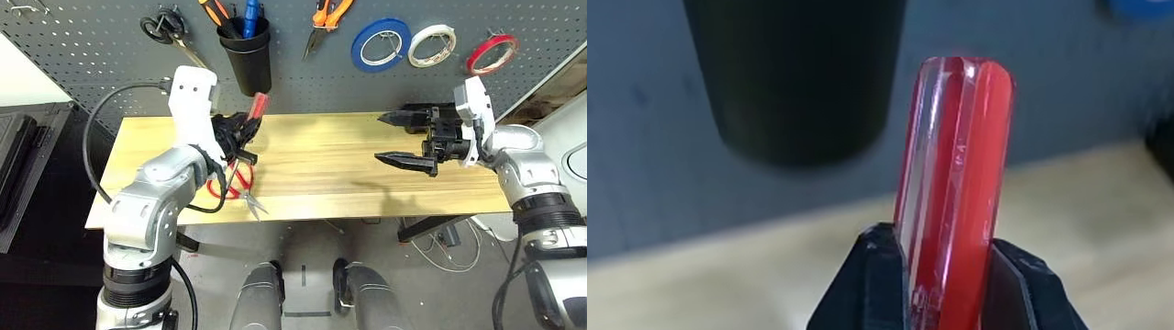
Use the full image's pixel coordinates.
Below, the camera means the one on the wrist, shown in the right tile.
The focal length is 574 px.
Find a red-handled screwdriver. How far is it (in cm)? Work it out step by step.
Location: (951, 222)
Endpoints: (897, 230), (988, 244)
Span in the image = √((988 - 897)² + (244 - 230)²) = 92 px
Physical span ≈ 2.0 cm
Depth = focal length × physical span / span in the image = 574 × 2.0 / 92 = 12.5 cm
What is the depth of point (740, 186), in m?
0.350
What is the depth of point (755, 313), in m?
0.385
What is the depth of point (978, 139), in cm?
11.7
